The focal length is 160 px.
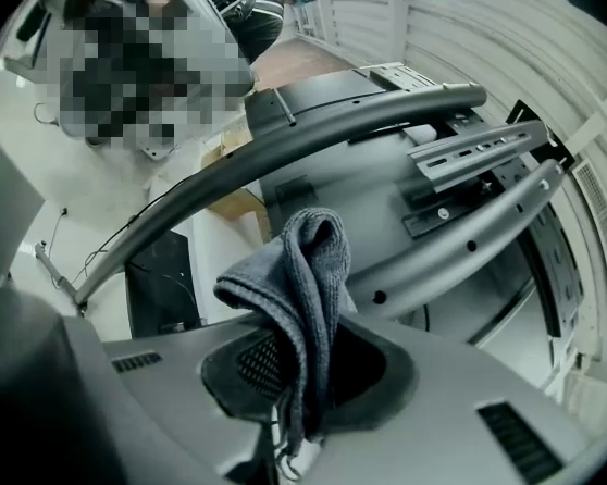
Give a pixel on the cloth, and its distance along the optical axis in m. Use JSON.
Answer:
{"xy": [301, 272], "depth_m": 0.082}

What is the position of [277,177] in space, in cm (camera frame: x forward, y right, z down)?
(26.8, -4.4, -11.0)

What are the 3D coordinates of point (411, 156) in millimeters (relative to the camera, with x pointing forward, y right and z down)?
(178, 145, -115)

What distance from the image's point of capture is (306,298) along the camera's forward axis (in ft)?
0.265

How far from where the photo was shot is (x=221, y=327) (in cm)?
7.2

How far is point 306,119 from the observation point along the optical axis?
0.176 meters

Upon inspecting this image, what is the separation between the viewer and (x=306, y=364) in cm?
7.7

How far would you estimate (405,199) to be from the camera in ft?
0.699

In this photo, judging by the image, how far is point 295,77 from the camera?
194.0cm

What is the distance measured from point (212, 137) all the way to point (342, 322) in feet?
3.867

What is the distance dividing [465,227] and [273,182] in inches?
12.30

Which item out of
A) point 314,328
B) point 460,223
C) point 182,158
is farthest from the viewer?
point 182,158

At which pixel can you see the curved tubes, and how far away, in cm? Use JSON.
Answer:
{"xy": [320, 137], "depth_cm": 18.1}

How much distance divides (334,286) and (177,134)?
1661 mm

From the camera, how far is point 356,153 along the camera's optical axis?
25.7 cm

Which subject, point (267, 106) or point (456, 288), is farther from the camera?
point (267, 106)

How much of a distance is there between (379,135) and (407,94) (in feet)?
0.354

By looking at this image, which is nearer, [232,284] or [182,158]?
[232,284]

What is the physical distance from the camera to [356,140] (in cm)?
26.8
